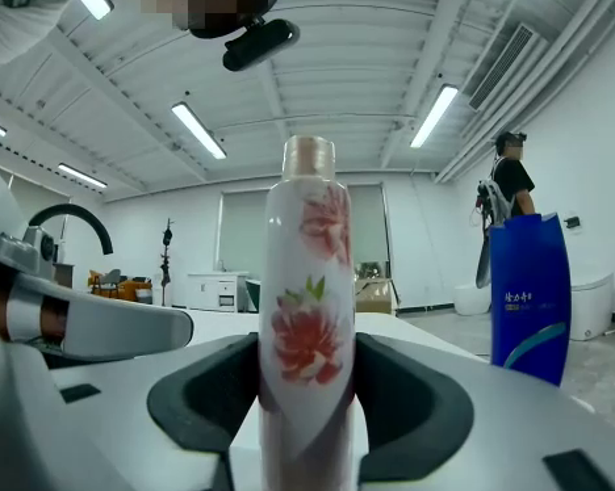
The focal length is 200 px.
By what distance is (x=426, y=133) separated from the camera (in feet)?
7.601

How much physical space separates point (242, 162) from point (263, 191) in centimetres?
74.1

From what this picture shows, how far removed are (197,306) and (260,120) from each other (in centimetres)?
318.6

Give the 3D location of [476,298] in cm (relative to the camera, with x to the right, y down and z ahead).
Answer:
(257.2, 83.8, 244.8)

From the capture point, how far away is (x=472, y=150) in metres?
2.440

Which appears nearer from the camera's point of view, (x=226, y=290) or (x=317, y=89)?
(x=317, y=89)

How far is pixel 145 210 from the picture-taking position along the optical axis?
4.104 m

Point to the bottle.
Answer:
[310,334]

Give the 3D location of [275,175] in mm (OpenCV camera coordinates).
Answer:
(-640, -1394, 3753)

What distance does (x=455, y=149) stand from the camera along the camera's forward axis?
2.989 metres

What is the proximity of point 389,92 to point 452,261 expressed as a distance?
125.71 inches

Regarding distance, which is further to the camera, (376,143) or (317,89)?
(376,143)

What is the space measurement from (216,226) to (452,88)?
4424 millimetres

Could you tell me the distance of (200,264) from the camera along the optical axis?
3793 mm

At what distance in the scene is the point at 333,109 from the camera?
7.914ft

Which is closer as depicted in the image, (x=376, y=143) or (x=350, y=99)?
(x=350, y=99)

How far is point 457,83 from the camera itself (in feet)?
5.508

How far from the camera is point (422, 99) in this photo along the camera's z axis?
204.1cm
